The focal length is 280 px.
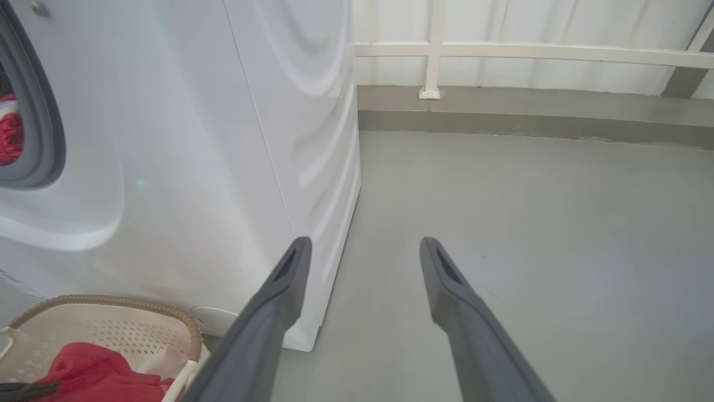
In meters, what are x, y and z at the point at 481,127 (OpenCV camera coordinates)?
(0.394, -0.230, 0.856)

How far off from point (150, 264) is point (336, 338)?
0.271 m

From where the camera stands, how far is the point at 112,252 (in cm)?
27.4

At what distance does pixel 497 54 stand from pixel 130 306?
1044 millimetres

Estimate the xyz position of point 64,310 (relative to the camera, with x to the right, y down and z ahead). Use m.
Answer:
(-0.398, 0.152, 0.345)

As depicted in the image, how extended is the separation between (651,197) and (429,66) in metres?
0.670

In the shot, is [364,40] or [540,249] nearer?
[540,249]

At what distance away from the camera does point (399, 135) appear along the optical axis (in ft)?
2.882

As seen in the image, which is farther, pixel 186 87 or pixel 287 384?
pixel 287 384

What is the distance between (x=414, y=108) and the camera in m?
0.877

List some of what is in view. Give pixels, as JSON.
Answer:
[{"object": "grey gasket", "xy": [44, 139]}]

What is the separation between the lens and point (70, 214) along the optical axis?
280 millimetres

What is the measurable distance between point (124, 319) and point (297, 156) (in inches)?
12.73

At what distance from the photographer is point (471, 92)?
0.953 m

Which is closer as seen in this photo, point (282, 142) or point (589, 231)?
point (282, 142)

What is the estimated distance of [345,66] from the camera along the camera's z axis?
43.6 cm

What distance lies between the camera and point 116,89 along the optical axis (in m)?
0.147

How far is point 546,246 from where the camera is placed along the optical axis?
0.523 meters
